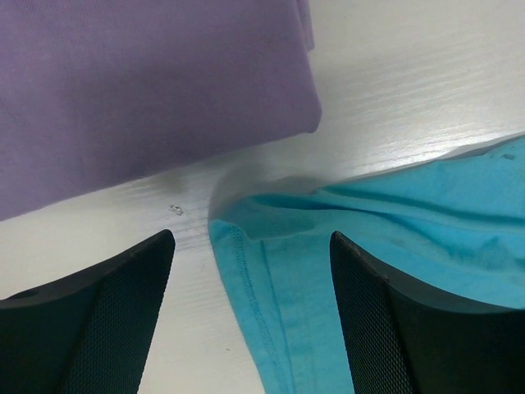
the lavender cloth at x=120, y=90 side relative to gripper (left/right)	left
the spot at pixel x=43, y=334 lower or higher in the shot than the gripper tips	lower
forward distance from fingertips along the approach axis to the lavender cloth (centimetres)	2
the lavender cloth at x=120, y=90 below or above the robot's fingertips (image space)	above
